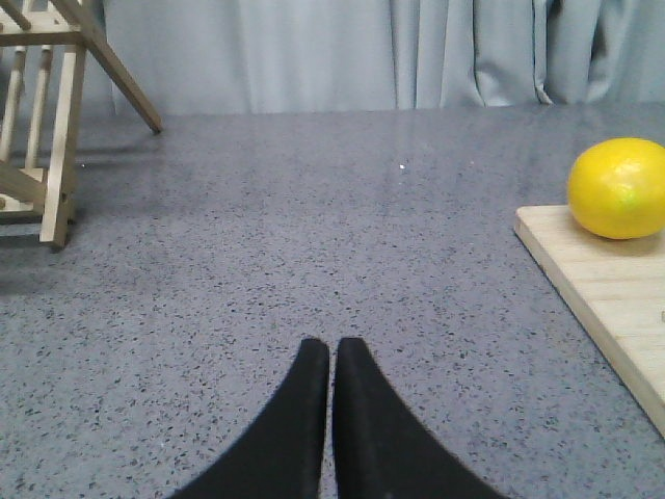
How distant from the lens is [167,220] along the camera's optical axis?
42.5cm

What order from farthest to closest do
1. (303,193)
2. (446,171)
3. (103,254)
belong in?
(446,171) → (303,193) → (103,254)

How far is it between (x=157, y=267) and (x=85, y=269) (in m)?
0.050

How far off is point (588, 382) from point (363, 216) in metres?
0.213

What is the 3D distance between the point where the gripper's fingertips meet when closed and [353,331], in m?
0.183

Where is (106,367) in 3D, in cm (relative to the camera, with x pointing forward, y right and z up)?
(27.8, -12.2, -7.5)

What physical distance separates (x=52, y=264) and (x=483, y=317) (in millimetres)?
299

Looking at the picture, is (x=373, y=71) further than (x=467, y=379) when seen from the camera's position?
Yes

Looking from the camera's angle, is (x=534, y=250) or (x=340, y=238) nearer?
(x=534, y=250)

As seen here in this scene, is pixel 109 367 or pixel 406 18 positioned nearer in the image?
pixel 109 367

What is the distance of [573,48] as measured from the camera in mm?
645

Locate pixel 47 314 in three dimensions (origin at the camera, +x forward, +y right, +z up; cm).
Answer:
(32.0, -17.7, -5.3)

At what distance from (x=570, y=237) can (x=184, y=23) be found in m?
0.511

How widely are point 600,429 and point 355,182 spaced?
0.301 metres

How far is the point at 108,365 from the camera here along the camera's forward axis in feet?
0.915

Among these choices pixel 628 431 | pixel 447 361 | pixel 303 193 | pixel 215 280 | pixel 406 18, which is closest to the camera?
pixel 628 431

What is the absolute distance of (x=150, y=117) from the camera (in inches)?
23.25

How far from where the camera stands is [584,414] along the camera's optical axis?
241 mm

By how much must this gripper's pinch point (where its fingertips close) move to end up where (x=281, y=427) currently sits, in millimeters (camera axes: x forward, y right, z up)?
(-40, -7, 4)

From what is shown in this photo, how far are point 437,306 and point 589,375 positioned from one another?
0.291ft

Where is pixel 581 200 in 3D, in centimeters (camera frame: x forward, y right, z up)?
(32.6, 15.7, 1.8)

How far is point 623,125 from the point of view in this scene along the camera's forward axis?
605 mm

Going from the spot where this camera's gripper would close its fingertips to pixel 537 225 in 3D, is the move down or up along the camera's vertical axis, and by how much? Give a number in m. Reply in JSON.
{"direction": "up", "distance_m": 0.036}

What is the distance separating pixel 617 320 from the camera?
0.272m

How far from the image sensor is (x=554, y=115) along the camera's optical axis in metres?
0.642

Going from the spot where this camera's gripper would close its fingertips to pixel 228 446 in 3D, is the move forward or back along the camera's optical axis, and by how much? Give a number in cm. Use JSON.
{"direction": "forward", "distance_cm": 11.5}

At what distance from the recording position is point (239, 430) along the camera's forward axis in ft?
0.784
